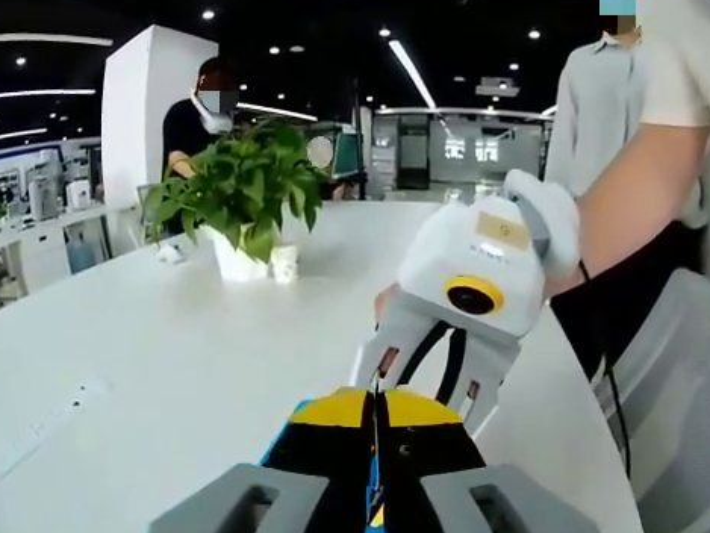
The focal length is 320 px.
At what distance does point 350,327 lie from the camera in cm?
46.9

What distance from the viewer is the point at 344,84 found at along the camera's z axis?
167.9 centimetres

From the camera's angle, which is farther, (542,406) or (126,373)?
(126,373)

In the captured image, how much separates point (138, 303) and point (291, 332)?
1.159 ft

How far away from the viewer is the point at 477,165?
180.37 inches

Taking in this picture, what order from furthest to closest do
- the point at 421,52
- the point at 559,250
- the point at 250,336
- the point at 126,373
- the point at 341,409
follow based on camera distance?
the point at 421,52
the point at 250,336
the point at 126,373
the point at 559,250
the point at 341,409

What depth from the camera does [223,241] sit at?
616 mm

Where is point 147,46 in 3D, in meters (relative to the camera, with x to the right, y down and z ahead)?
(-1.956, -1.966, 1.948)

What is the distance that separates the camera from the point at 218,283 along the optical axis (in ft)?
2.10

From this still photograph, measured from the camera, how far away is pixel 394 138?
15.628 feet

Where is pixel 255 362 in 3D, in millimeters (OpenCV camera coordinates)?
(-128, 124, 384)

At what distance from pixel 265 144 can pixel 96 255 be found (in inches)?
139.41

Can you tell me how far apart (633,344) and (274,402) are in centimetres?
43.7

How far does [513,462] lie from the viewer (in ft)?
0.71

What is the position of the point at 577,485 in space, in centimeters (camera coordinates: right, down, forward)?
(18.3, 19.1, 17.3)

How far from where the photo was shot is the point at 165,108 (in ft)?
7.75

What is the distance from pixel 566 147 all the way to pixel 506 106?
471.4 centimetres

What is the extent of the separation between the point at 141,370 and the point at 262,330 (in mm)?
194

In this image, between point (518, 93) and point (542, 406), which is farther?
point (518, 93)

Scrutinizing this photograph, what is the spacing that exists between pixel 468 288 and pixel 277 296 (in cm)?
48.6

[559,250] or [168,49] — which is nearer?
[559,250]

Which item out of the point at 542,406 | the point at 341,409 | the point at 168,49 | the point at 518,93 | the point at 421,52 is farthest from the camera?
the point at 518,93

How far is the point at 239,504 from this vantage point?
4.6 centimetres
